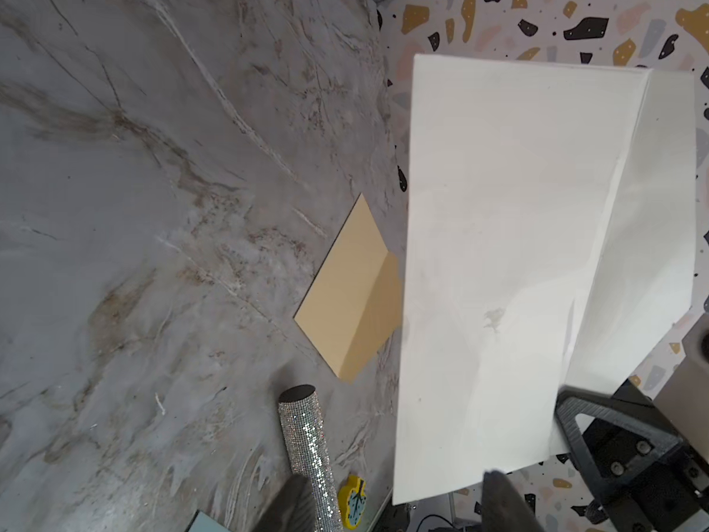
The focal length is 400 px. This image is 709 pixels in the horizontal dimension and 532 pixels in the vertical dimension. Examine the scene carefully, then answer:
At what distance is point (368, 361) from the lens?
565 mm

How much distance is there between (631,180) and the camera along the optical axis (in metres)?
0.17

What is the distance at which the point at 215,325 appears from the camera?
0.35 m

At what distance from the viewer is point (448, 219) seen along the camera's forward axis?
16.7cm

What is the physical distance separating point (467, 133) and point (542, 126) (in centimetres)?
3.1

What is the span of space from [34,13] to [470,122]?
270 mm

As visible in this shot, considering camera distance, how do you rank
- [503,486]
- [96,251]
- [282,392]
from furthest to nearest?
[282,392] → [96,251] → [503,486]

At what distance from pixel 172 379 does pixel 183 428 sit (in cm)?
3.8

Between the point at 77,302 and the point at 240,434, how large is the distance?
173mm

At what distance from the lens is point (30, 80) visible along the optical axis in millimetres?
254

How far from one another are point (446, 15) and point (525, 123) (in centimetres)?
59.7

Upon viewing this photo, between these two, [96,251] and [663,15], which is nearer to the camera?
[96,251]

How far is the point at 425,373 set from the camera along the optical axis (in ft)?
0.62

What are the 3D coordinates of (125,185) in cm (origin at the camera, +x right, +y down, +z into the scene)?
(-15.7, -5.3, 29.6)

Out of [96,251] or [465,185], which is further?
[96,251]

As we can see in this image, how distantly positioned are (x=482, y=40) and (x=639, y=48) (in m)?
0.23

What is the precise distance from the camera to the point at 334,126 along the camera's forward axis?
516 mm

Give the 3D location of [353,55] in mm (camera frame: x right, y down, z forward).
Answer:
(2, -277, 561)

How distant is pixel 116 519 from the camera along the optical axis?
28.3cm

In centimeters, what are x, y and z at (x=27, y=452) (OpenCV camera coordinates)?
(-18.2, 9.9, 24.6)

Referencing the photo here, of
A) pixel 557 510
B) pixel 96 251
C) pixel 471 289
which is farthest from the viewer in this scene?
pixel 557 510

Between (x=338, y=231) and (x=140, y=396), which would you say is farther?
(x=338, y=231)

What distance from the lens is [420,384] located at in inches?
7.48
